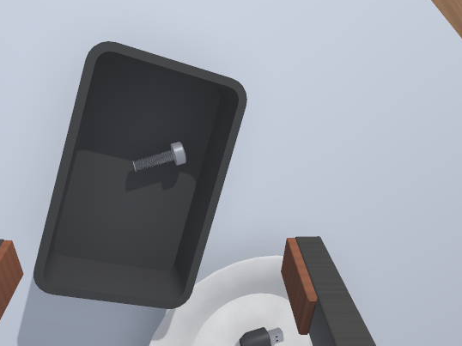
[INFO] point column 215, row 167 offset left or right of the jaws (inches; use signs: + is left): -1.0
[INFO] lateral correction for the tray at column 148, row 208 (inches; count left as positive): 0.8
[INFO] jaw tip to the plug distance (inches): 8.9
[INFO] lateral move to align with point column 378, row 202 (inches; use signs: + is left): -6.6
